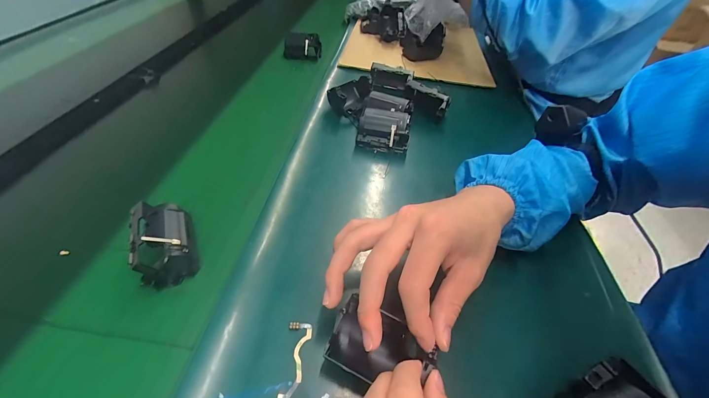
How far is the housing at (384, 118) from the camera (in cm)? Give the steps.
Edges: (390, 94), (379, 150)
Actual span ≈ 7.9 cm
Span in the image = √((390 - 379)² + (150 - 94)²) = 57 px
Focal length ≈ 300 px
Distance = focal length × actual span / span in the image = 300 × 7.9 / 57 = 41.6 cm
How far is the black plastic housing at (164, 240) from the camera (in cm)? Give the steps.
Edges: (162, 203), (162, 289)
Actual span ≈ 7.8 cm
Span in the image = 289 - 203 = 86 px
Distance = focal length × actual span / span in the image = 300 × 7.8 / 86 = 27.2 cm
